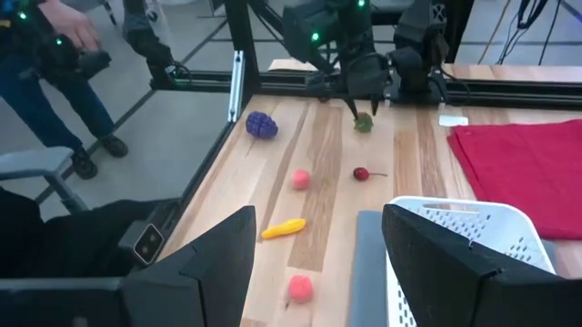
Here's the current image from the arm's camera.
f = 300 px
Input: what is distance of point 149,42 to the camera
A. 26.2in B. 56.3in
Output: A
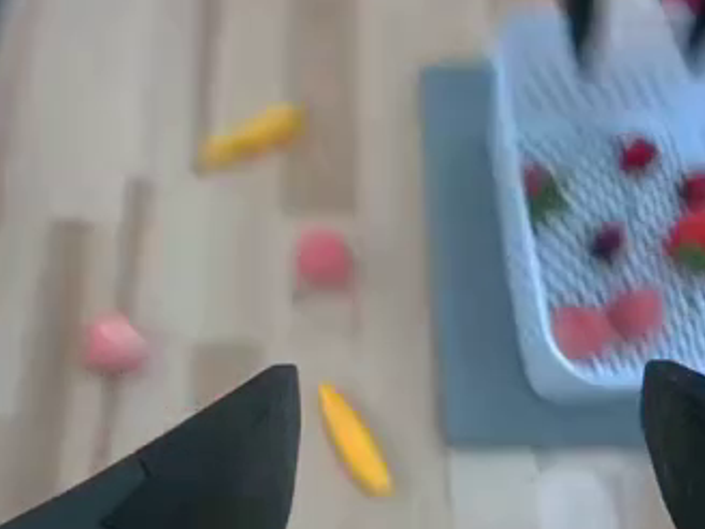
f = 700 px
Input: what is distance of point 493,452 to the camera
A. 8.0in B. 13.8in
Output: B
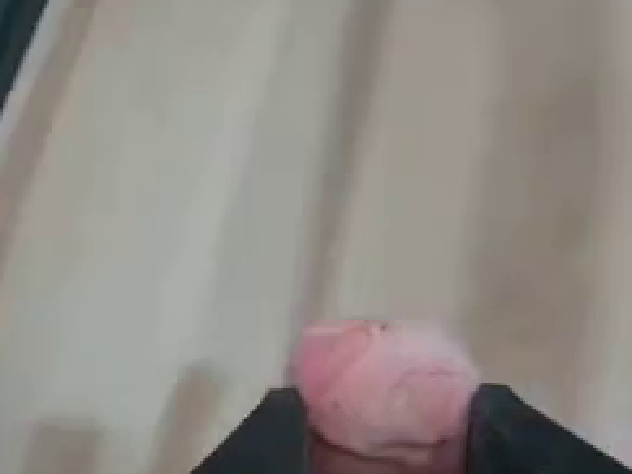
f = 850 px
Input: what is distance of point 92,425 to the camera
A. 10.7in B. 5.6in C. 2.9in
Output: A
